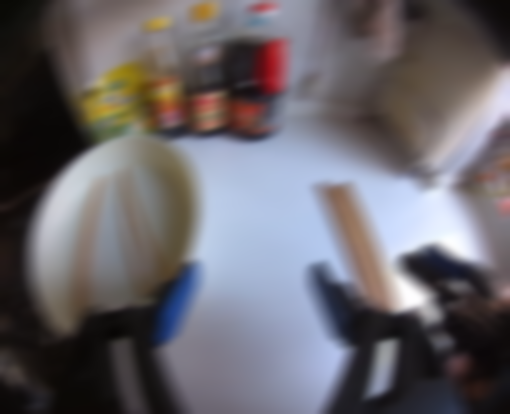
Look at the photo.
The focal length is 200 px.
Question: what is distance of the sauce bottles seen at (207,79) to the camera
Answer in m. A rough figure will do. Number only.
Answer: 0.26

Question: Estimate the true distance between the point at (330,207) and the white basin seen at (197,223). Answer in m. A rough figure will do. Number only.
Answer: 0.21

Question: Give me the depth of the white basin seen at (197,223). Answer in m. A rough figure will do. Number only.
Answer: 0.18

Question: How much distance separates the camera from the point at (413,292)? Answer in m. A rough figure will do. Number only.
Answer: 0.23

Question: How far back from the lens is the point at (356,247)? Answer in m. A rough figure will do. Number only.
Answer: 0.26

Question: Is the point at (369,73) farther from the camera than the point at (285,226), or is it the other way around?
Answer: point at (369,73)

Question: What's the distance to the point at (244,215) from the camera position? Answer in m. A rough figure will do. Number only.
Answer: 0.28

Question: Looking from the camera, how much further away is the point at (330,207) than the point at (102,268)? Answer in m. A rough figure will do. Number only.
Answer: 0.10

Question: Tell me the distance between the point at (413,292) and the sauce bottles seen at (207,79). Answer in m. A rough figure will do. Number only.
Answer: 0.49

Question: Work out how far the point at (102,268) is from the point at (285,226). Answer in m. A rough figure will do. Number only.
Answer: 0.26

